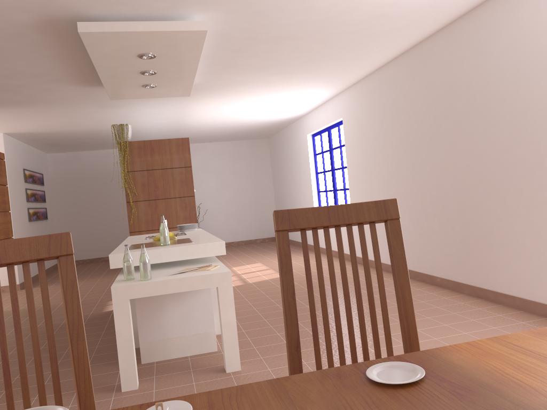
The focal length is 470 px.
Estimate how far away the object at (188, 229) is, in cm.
539.1
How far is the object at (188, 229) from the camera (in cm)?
539.1
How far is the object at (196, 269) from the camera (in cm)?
325.4
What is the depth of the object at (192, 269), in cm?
321.6
